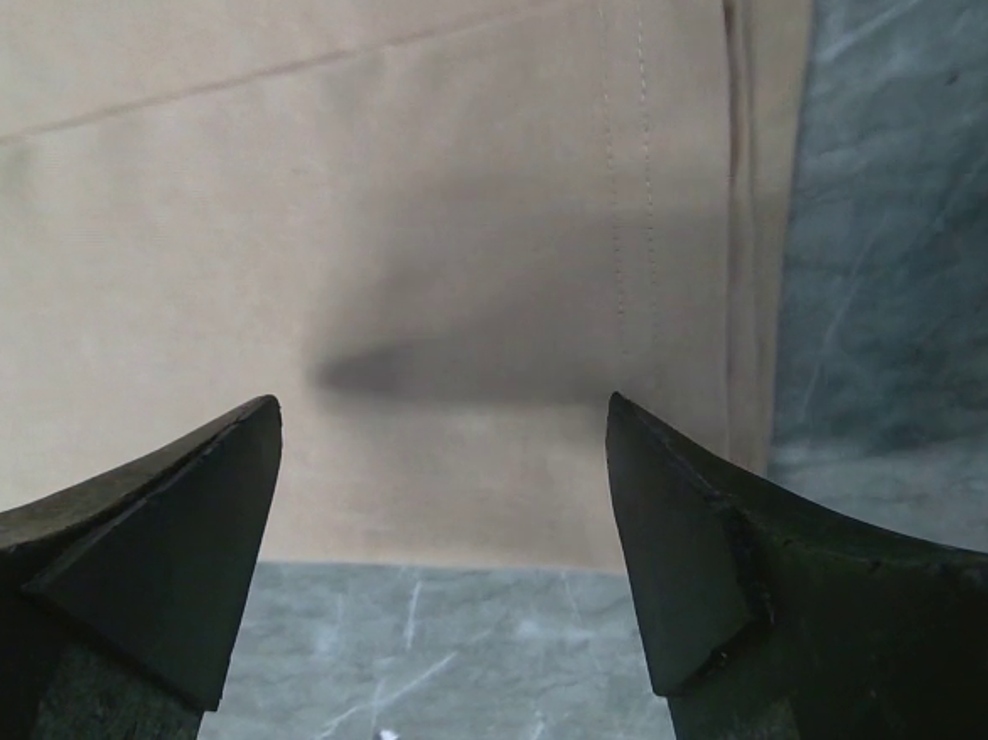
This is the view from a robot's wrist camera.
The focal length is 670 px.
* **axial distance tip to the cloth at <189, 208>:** 36 mm.
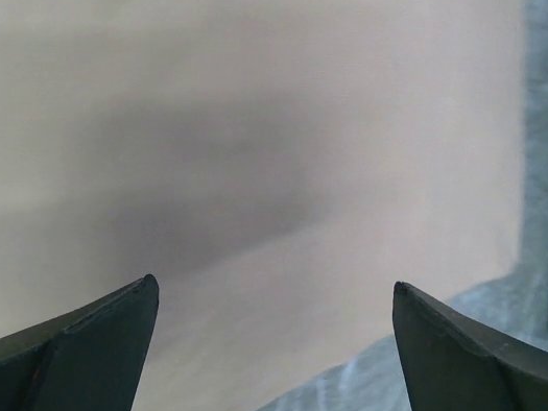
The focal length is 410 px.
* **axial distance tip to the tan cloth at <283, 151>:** 93 mm.
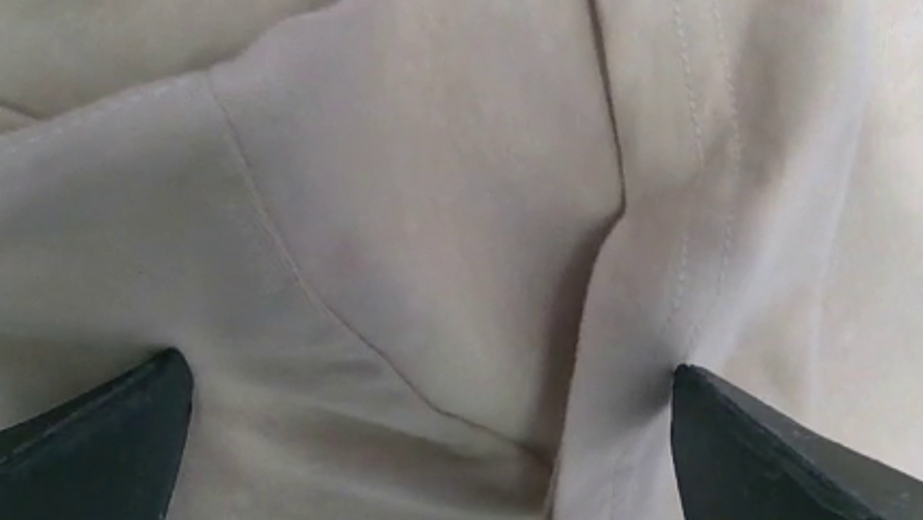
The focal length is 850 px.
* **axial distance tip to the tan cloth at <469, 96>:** 37 mm.
